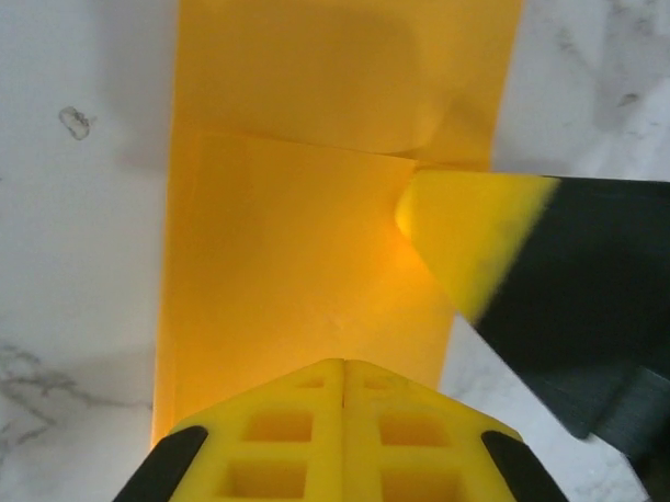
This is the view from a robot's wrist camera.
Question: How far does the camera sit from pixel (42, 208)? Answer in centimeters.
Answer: Estimated at 7.3 centimeters.

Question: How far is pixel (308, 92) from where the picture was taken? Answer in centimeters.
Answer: 9.5 centimeters, roughly.

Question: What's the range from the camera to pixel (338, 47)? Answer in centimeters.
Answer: Somewhere near 9.6 centimeters.

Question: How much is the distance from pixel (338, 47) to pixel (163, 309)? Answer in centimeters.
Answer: I get 6.9 centimeters.

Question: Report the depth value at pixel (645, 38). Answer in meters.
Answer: Looks like 0.172 meters.

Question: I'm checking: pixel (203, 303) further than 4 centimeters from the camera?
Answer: Yes.

